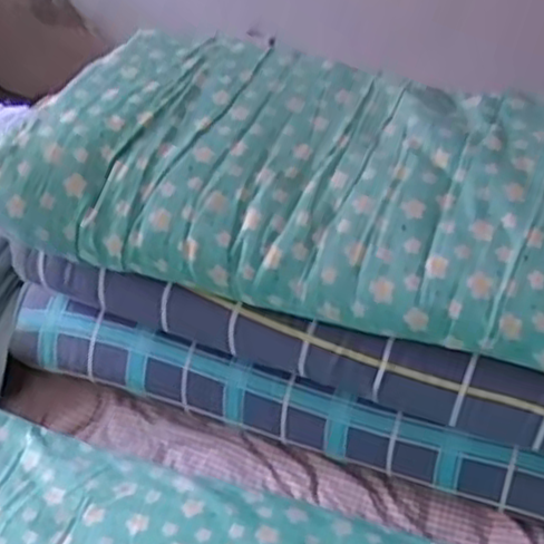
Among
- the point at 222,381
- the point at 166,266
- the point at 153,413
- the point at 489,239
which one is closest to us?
the point at 489,239

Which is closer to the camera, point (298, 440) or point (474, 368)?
point (474, 368)

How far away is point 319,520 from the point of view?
1.037 metres

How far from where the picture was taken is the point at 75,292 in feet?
3.726

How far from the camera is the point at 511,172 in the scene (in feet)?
2.987

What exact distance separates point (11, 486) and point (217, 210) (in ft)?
1.633

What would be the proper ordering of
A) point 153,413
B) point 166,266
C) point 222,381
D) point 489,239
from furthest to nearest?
point 153,413 → point 222,381 → point 166,266 → point 489,239

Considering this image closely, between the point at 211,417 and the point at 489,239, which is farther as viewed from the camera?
the point at 211,417

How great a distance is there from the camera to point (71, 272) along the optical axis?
43.66 inches

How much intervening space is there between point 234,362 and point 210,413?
11.3 centimetres

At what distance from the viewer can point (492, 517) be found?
1043 millimetres

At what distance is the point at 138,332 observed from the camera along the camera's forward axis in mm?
1135

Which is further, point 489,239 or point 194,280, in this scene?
point 194,280

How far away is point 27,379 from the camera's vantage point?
1.257 m

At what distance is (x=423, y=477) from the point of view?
3.395 ft

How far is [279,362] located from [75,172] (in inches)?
13.97

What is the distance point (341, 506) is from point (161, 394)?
311mm

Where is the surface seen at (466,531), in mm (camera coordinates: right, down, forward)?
(269, 359, 1047)

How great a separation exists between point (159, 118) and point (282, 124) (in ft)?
0.533

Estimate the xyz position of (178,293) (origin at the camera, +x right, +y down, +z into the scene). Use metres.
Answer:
(-0.120, 0.029, 1.023)

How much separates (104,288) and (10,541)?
0.355m

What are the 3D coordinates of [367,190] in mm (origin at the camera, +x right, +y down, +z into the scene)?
(118, -101, 951)

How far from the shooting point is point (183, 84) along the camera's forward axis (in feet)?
3.592
